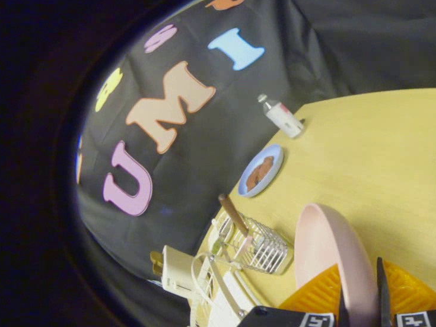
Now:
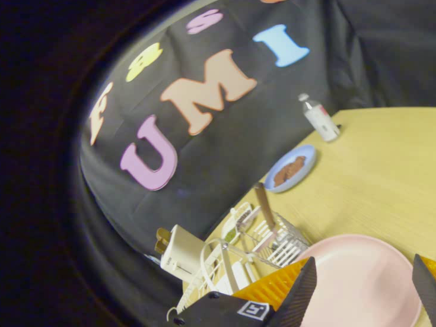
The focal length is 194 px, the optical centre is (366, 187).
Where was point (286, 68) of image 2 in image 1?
[244, 71]
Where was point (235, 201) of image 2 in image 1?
[215, 211]
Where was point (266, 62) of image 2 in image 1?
[222, 67]
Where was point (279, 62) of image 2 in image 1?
[235, 66]
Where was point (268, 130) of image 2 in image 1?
[234, 135]
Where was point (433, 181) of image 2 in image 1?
[397, 165]
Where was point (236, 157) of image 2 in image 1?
[208, 167]
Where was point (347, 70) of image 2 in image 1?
[306, 64]
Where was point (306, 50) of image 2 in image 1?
[261, 50]
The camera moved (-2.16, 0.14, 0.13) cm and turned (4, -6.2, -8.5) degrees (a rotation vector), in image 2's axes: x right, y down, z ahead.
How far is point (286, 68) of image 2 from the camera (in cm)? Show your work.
Same point in image 1: (244, 71)
Lens distortion: too large to triangulate
Estimated depth ≈ 69.4 cm
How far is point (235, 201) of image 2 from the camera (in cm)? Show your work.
Same point in image 1: (215, 211)
Lens distortion: too large to triangulate
Estimated depth ≈ 77.2 cm
